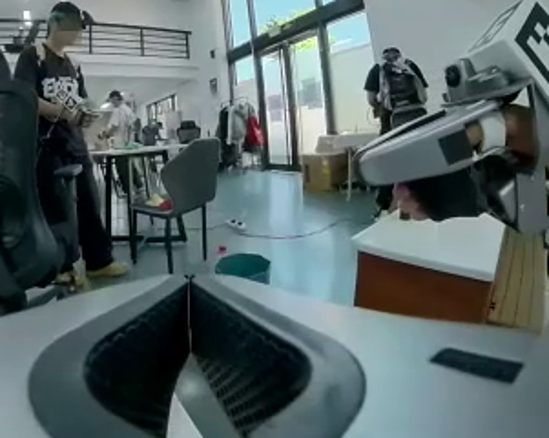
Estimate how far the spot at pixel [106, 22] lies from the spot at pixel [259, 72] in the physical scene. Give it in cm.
336
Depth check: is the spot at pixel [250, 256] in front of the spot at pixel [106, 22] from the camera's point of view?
yep
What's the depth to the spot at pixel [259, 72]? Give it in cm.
474
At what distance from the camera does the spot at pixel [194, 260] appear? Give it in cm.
176
